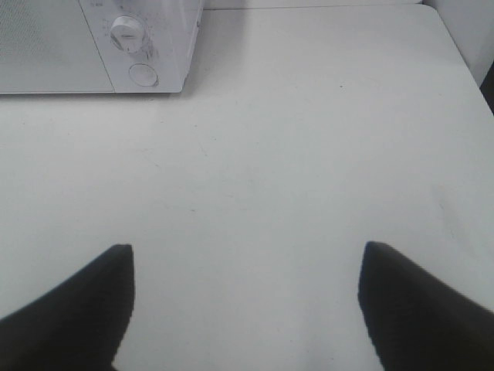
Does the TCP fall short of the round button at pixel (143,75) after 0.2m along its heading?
yep
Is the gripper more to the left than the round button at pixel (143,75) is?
nope
